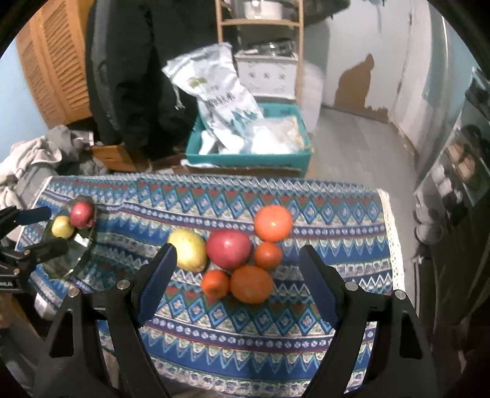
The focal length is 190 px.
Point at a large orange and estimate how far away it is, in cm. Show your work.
Pixel: (273, 223)
Edge pixels: (254, 223), (292, 223)
Span in pixels = 292 - 254 = 38 px
Real span ~ 6.3 cm
Distance from the camera = focal length * real span / span in pixels = 190 * 6.3 / 38 = 31.5 cm
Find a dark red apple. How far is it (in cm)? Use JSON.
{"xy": [82, 212], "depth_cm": 33.2}
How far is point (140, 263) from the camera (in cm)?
30.9
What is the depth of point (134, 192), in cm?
38.9
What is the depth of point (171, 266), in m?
0.100
